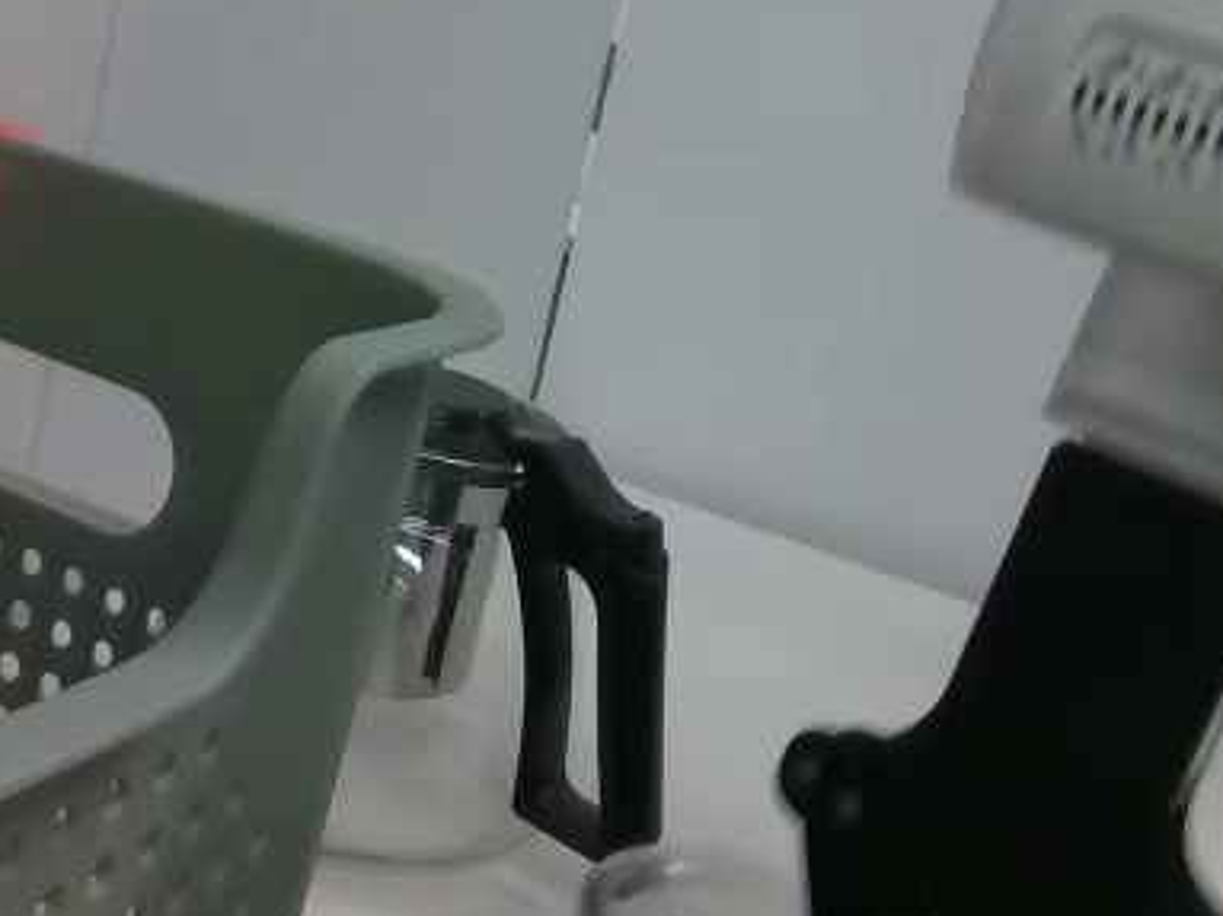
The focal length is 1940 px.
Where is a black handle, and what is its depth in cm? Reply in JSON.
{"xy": [573, 521], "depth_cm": 49.7}
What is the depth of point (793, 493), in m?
0.906
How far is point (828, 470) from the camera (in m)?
0.898
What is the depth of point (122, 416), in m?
0.646
